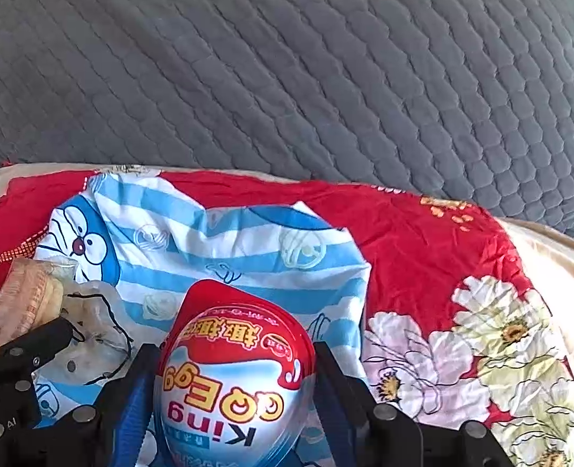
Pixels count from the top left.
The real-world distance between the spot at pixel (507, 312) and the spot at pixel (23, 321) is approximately 40.5 cm.
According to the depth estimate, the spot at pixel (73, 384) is 18.6 cm from the camera.
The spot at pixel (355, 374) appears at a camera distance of 19.0 cm.
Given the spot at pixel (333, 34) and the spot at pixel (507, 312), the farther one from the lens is the spot at pixel (333, 34).
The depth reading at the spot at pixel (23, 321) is 12.3 cm.
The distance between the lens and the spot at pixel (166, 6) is 40.0 cm.
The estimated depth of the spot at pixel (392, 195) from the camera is 44.7 cm.
